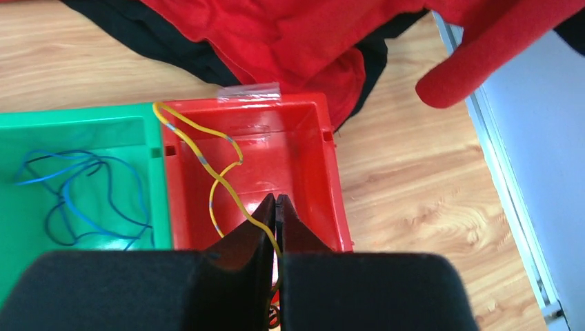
[request] How far is point (56, 196) from point (252, 101) (millimetres)? A rough figure will do.
[reply] 186
[request] Compare point (56, 196) with point (186, 101): which one is closer to the camera?
[reply] point (186, 101)
[request] Measure point (205, 92) to point (520, 160), straight line. (in millimetres) A rough figure will do.
[reply] 408
[request] Could you estimate how far point (520, 160) is from the camera (millimetres)? A rough figure will do.
[reply] 391
[request] Point (252, 101) — depth (millimetres)? A rough figure will do.
[reply] 211
